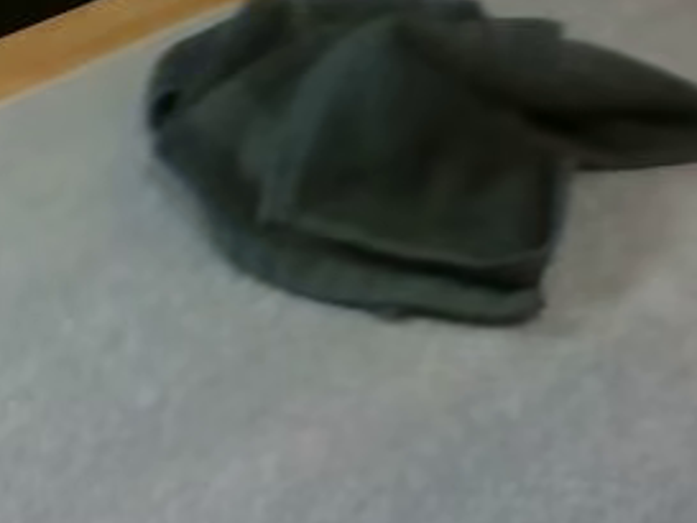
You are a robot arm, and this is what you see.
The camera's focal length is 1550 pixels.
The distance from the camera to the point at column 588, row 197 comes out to sixty-six centimetres.
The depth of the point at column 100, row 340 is fifty-eight centimetres.
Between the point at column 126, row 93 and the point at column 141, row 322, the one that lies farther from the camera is the point at column 126, row 93.
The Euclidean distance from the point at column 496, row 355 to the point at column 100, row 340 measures fifteen centimetres.
